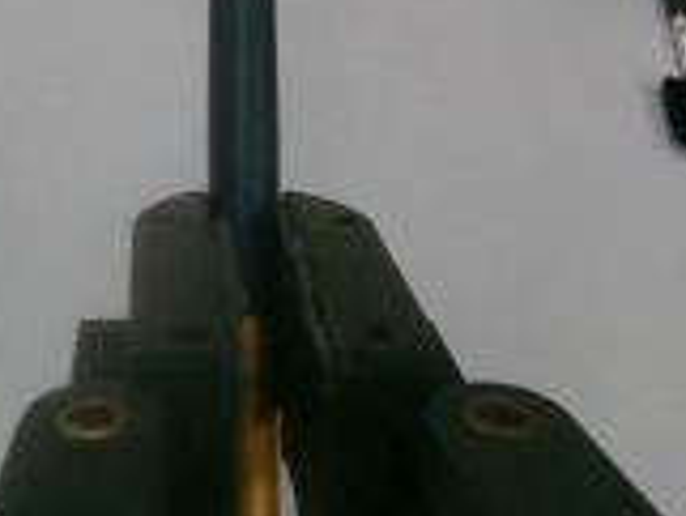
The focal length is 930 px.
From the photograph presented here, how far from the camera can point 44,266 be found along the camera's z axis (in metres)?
0.187

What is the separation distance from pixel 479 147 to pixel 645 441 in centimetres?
7.9

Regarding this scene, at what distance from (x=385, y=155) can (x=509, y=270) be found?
0.131ft

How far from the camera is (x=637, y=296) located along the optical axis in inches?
9.48

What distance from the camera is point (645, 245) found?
0.819 feet

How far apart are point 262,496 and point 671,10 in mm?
245

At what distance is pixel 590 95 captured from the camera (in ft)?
0.879

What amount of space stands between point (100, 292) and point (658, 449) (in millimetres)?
128

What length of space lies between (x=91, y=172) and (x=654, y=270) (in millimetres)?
140

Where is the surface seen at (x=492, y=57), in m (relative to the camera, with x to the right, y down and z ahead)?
(0.039, -0.055, 0.262)

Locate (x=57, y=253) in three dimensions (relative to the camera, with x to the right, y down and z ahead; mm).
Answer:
(-61, -1, 190)

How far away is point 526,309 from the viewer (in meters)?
0.228

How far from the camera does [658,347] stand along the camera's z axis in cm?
23.7

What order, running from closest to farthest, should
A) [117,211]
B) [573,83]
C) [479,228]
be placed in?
[117,211] → [479,228] → [573,83]

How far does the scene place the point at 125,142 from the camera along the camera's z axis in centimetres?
20.8

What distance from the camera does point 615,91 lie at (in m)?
0.272

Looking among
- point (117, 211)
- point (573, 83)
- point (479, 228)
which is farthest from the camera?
point (573, 83)

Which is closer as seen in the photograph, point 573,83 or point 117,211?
point 117,211

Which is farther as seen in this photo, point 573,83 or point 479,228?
point 573,83

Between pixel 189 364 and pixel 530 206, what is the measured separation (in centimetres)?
18.2

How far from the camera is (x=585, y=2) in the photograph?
0.285 meters

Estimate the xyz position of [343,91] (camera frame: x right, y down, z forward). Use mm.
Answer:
(-1, -42, 237)
